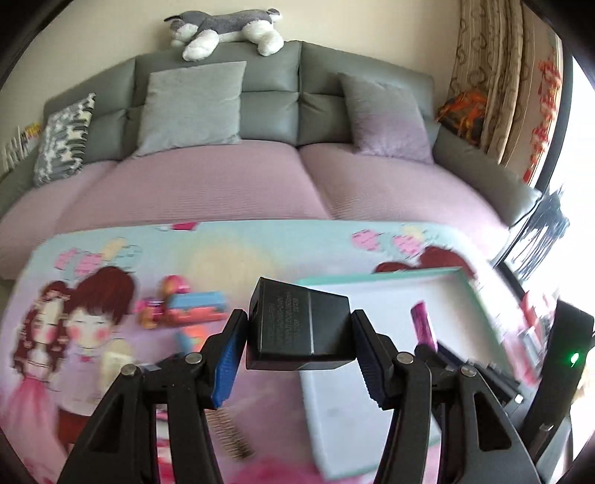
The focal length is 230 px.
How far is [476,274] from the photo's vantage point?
1.162ft

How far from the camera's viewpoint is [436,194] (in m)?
0.607

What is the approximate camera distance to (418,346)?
6.72 inches

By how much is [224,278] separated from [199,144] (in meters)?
0.598

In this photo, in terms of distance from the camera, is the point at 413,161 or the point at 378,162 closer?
the point at 378,162

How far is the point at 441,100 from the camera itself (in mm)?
1010

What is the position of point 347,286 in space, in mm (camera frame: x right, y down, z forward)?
(68, 39, 298)

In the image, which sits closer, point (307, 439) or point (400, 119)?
point (307, 439)

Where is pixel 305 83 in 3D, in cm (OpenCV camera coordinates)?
(3.9, -77.6, 80.9)

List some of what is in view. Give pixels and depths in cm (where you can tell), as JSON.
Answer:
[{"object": "plush dog", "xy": [227, 29]}, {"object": "grey sofa", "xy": [271, 97], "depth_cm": 77.9}, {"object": "black power adapter", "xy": [297, 328], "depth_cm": 10.1}, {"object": "table cover", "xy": [111, 260], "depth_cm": 29.5}]

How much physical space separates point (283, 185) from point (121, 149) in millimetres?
843

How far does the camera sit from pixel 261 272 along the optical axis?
1.055 feet

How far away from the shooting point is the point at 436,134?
0.943m

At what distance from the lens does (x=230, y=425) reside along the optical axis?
17.7 cm

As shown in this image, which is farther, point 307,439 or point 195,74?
point 195,74

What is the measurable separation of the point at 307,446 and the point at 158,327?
0.222 m

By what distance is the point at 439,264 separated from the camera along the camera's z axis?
1.200 ft

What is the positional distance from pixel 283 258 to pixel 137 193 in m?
0.429
